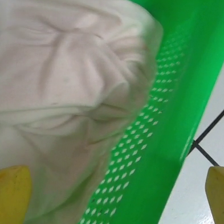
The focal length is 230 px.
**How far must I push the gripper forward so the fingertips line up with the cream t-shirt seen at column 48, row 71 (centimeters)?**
7.8 centimeters

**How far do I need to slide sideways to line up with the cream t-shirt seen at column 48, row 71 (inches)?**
left 1.9 inches

